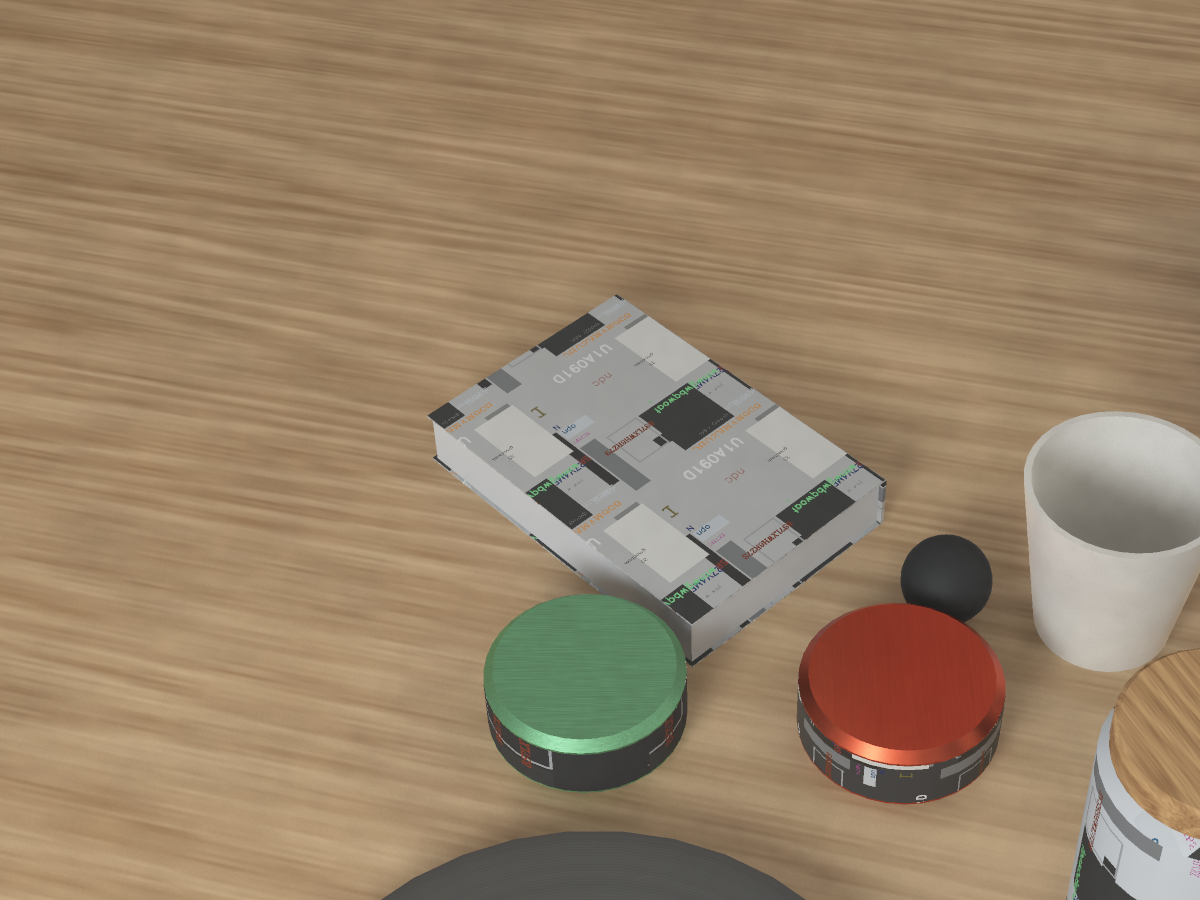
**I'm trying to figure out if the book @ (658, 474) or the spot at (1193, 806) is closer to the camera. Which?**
the spot at (1193, 806)

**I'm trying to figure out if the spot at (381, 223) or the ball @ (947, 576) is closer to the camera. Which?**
the ball @ (947, 576)

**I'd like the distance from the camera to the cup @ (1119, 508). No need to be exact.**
96 centimeters

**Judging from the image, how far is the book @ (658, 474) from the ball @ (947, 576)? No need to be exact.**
14 centimeters

